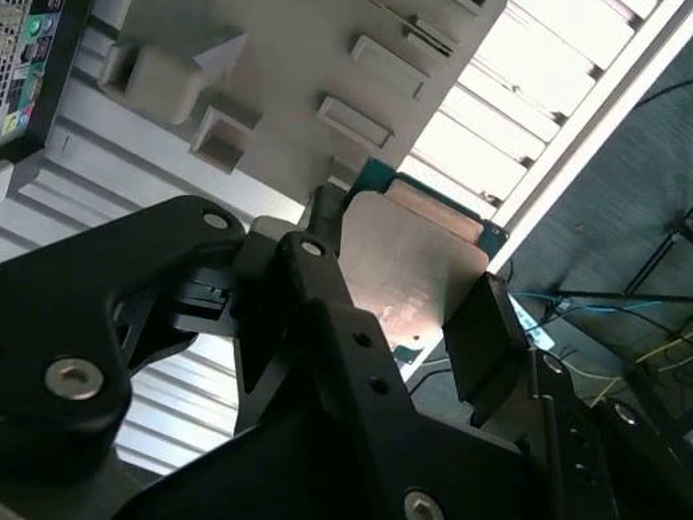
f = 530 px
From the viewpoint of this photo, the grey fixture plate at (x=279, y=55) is 37.8 cm away.
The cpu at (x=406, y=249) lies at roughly 14.1 cm from the camera.
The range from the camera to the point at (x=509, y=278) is 138.6 cm.
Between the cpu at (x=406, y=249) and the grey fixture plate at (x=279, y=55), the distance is 28.3 cm.
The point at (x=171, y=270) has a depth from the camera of 9.1 cm.
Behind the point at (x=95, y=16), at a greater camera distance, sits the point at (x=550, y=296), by 99.7 cm.
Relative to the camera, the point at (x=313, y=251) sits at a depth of 11.0 cm.
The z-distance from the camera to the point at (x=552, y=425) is 8.9 cm.
